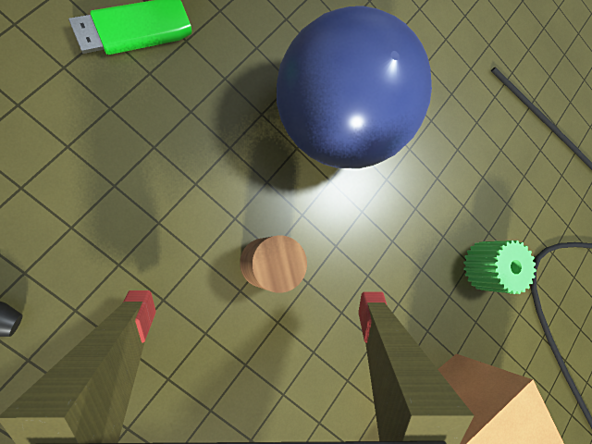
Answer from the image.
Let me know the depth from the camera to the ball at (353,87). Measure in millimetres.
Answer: 136
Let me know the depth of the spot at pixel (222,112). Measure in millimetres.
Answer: 182
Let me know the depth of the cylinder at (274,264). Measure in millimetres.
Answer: 157
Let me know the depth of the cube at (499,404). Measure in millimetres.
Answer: 167
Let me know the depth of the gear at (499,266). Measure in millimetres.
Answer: 202
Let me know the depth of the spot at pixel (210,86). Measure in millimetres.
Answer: 181
